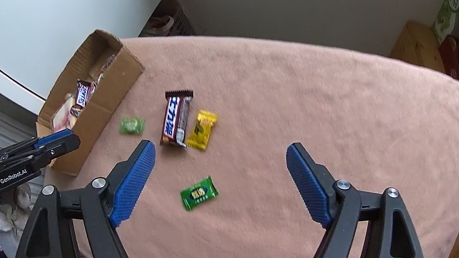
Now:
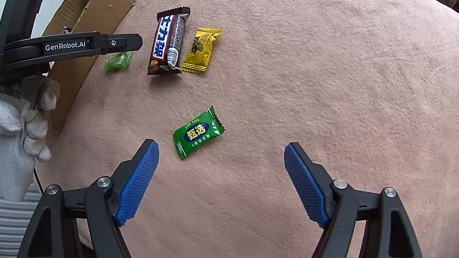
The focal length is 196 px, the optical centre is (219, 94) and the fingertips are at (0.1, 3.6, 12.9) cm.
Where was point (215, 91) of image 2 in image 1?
[212, 163]
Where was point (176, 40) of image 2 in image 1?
[183, 122]
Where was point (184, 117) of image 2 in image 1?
[189, 181]
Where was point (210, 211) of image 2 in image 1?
[206, 246]
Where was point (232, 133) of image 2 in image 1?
[223, 195]
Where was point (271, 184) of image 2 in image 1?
[249, 230]
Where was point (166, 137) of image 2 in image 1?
[175, 193]
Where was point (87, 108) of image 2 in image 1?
[104, 159]
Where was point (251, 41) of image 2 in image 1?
[240, 127]
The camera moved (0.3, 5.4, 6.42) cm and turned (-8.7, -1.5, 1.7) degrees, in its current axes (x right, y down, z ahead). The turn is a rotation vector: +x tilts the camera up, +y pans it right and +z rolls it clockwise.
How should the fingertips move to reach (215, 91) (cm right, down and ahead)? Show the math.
Match in image 1: (212, 163)
Lens distortion: too large to triangulate
Estimated depth ≈ 17.8 cm
Right of the camera = (x − centre x) × depth ÷ focal length = (215 − 219) × 17.8 ÷ 196 = -0.4 cm
Down from the camera = (y − centre y) × depth ÷ focal length = (91 − 94) × 17.8 ÷ 196 = -0.3 cm
Offset = (right, down, depth) − fingertips = (-0.4, -0.3, 17.8) − (0.1, 3.6, 12.9) = (-0.5, -3.9, 4.9) cm
Would closing now pinch that exact spot? no
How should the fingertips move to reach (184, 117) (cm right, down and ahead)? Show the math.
Match in image 1: (189, 181)
Lens distortion: too large to triangulate
Estimated depth ≈ 18.0 cm
Right of the camera = (x − centre x) × depth ÷ focal length = (184 − 219) × 18.0 ÷ 196 = -3.2 cm
Down from the camera = (y − centre y) × depth ÷ focal length = (117 − 94) × 18.0 ÷ 196 = 2.1 cm
Offset = (right, down, depth) − fingertips = (-3.2, 2.1, 18.0) − (0.1, 3.6, 12.9) = (-3.3, -1.5, 5.1) cm
Would closing now pinch that exact spot? no
